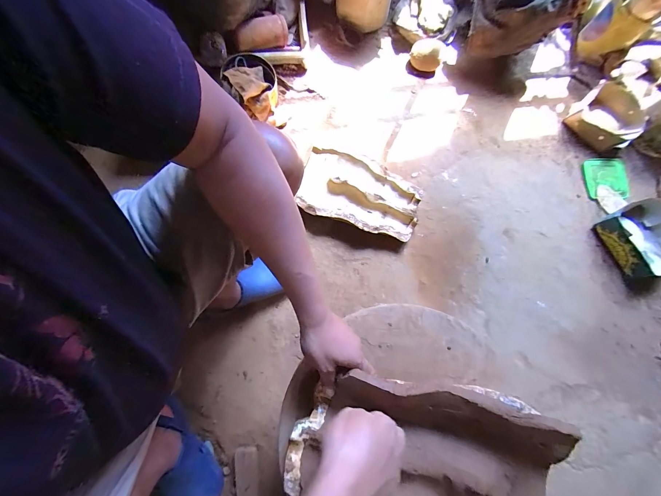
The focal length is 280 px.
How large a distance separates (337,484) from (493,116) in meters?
1.039

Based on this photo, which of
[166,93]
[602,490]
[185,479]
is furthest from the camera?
[602,490]

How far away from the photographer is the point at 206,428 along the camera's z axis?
0.675 m

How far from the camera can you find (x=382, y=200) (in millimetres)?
785

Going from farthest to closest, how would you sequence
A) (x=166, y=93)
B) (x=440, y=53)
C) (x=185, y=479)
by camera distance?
1. (x=440, y=53)
2. (x=185, y=479)
3. (x=166, y=93)

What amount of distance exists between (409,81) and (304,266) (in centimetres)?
86.9

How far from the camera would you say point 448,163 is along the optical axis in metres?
0.854

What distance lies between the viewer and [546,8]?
0.731 metres

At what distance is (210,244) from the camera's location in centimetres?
39.3

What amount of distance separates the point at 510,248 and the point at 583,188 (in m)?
0.312

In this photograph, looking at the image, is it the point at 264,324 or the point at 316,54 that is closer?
the point at 264,324

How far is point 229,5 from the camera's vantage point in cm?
69.9

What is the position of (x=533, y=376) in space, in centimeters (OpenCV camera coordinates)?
(52.9, 33.4, 72.2)

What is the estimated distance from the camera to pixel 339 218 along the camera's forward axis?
748 mm

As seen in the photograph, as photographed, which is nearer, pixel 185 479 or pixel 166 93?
pixel 166 93

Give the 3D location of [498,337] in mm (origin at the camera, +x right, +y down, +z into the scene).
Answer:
(449, 240, 743)

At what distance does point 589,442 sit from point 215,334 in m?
0.974

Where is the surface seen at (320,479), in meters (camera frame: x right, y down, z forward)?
(-0.009, 0.221, 0.265)

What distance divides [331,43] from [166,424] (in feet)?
3.814

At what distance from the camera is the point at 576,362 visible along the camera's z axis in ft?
2.420

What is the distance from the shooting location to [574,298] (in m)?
0.778

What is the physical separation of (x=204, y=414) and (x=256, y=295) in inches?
12.16

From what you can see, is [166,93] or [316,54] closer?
[166,93]
